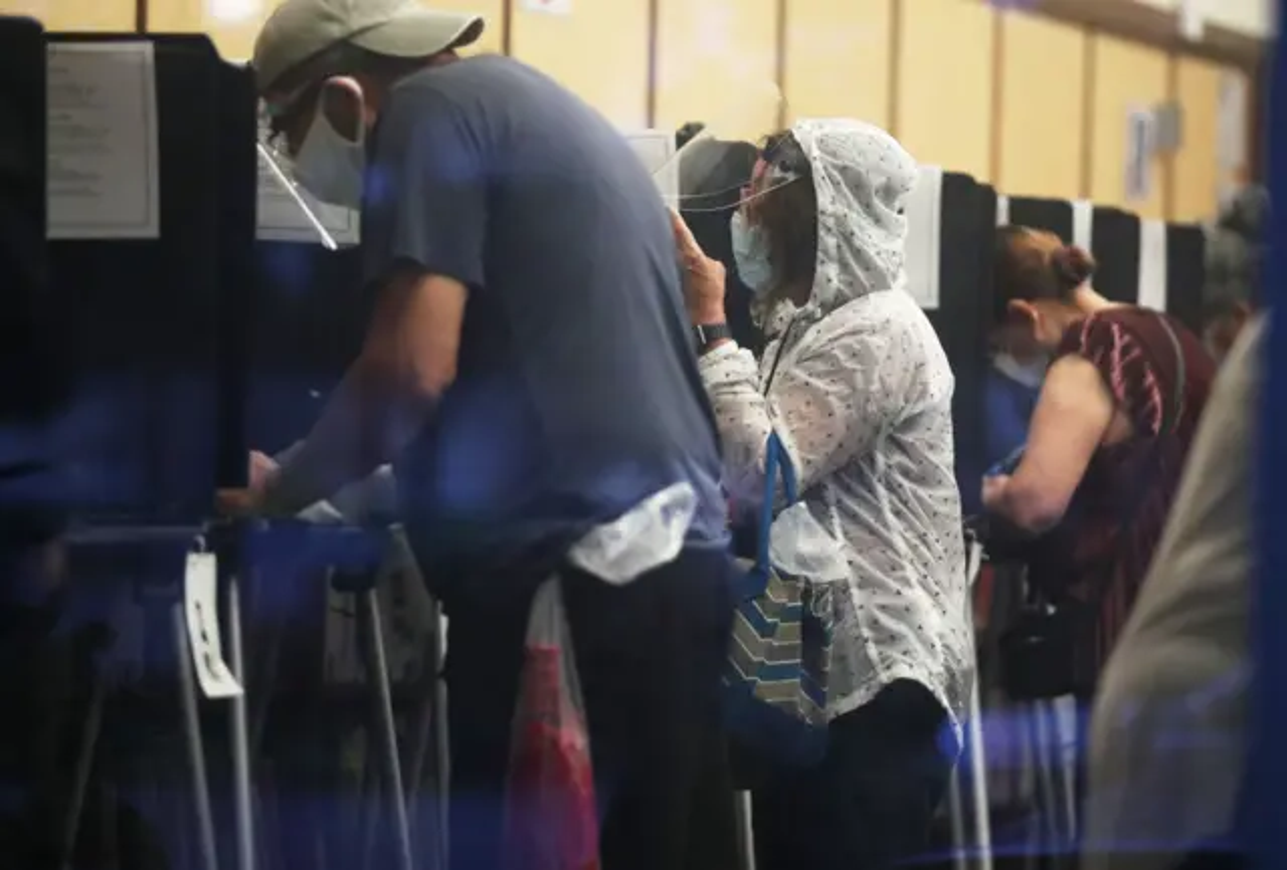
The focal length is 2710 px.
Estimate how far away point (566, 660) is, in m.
3.828
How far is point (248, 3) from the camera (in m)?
3.854
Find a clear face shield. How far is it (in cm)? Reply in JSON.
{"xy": [726, 155], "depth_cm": 391.2}
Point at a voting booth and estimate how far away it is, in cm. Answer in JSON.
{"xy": [149, 270], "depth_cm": 386.0}
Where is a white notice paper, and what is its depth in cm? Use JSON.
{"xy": [103, 141], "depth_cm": 386.4}
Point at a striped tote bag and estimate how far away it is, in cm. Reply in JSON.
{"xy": [777, 647], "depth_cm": 391.4}
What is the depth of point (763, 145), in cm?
393.3
